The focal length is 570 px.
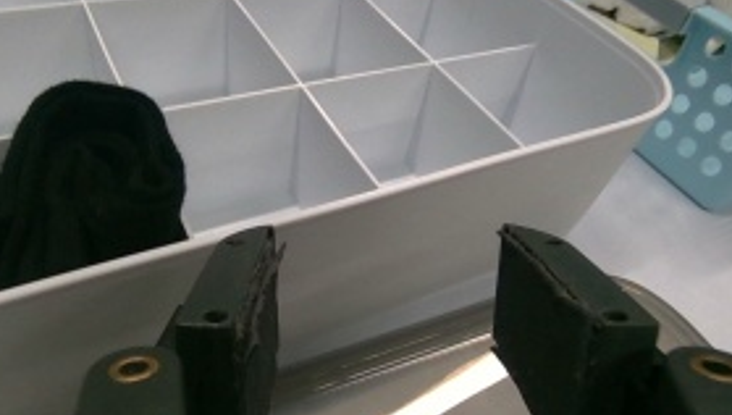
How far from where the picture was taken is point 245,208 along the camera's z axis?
0.237m

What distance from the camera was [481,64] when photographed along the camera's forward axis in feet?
0.848

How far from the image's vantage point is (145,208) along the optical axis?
0.139 meters

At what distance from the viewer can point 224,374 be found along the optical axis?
6.9 centimetres

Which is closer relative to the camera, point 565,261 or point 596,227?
point 565,261

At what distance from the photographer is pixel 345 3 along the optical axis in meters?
0.289

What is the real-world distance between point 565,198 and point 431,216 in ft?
0.230

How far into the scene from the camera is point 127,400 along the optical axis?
60 mm

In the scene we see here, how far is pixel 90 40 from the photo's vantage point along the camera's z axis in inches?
8.99

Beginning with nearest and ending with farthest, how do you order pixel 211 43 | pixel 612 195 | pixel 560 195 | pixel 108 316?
pixel 108 316 < pixel 560 195 < pixel 211 43 < pixel 612 195

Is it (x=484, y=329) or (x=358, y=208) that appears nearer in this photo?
(x=358, y=208)

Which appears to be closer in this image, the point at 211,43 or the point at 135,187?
the point at 135,187

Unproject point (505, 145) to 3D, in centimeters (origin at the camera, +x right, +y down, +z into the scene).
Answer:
(5.1, -2.3, 21.8)

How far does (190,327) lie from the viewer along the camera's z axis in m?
0.069

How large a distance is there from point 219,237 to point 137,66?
165 millimetres

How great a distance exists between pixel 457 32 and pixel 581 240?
0.416ft

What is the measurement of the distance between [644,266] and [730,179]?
0.214 ft

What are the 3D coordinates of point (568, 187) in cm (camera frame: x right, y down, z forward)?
(7.1, -0.7, 20.8)

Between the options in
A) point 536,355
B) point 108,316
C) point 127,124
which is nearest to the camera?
point 536,355

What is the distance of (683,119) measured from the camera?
0.293 metres

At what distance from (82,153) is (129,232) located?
3.4 cm

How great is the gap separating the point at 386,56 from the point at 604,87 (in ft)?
0.311

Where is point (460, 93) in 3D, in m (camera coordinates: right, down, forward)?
(0.037, -0.045, 0.232)
